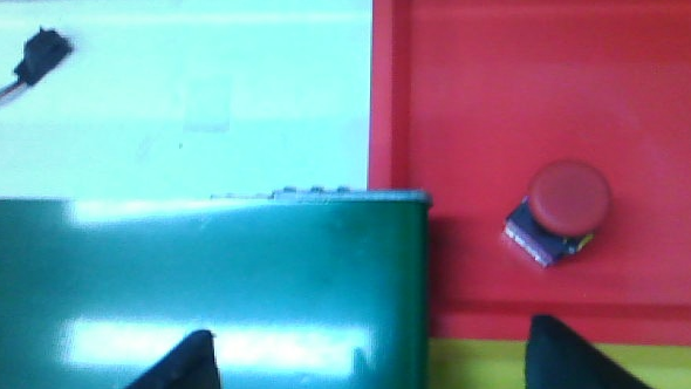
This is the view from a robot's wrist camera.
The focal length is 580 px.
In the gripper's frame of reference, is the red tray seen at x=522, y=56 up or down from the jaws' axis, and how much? Shift 1.3 in up to line up.
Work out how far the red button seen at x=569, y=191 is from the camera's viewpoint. Depth: 10.6 in.
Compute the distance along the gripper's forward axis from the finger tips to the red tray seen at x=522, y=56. I'd say 11.4 in.
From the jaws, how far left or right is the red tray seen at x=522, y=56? My estimate is 3.8 in to the right.
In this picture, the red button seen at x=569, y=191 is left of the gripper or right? It's right for the red button seen at x=569, y=191.
